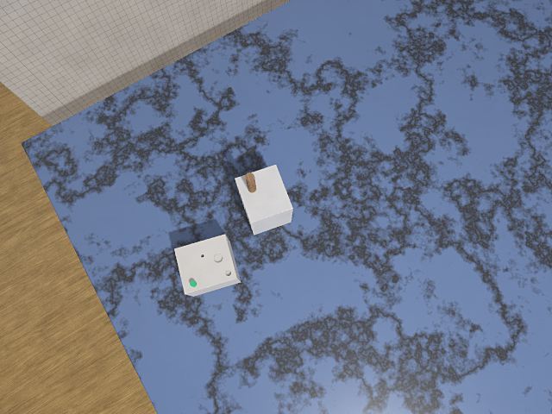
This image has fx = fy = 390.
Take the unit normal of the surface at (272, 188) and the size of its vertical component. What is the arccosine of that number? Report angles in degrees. 0
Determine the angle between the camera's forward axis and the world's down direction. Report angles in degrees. 16
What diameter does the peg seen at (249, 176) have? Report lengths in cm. 1.2
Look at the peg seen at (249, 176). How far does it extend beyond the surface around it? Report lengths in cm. 4.6
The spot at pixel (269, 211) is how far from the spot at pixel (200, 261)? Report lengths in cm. 11.4
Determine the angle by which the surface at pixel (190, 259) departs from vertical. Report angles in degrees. 90
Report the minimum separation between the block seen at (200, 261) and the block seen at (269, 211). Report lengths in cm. 3.7
